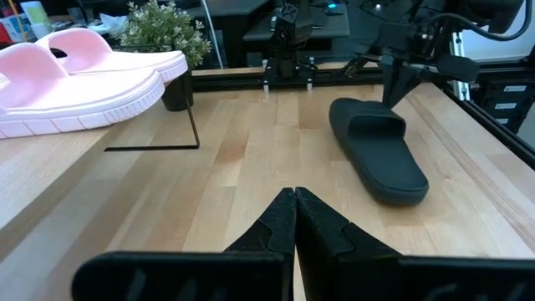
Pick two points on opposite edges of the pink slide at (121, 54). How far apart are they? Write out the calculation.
Real span ~ 15.9 cm
Edges: (60, 49), (185, 60)
Span in pixels = sqrt((185 - 60)**2 + (60 - 49)**2) = 125 px
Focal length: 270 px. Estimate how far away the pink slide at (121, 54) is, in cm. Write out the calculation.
Depth = focal length * real span / span in pixels = 270 * 15.9 / 125 = 34.3 cm
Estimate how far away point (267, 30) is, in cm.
96.8
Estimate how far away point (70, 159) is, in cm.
22.0
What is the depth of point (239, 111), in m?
0.611
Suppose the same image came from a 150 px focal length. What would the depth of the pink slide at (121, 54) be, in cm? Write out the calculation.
Depth = focal length * real span / span in pixels = 150 * 15.9 / 125 = 19.1 cm
